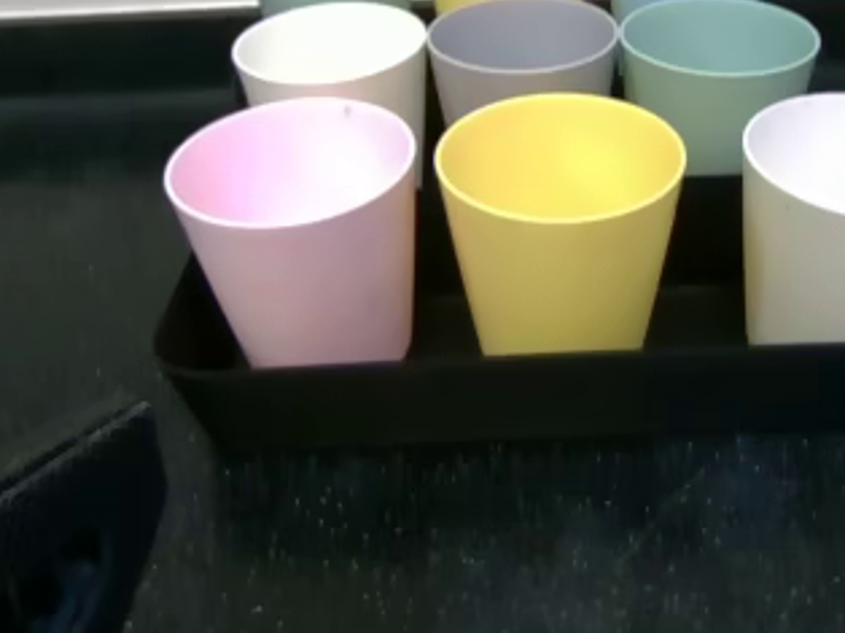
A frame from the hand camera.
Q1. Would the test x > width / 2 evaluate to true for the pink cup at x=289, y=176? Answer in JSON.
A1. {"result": "no"}

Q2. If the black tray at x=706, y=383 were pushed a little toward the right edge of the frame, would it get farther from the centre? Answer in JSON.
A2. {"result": "yes"}

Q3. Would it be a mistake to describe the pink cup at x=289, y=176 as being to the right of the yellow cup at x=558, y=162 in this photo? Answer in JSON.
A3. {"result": "yes"}

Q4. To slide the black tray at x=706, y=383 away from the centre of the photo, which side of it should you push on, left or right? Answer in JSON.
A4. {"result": "left"}

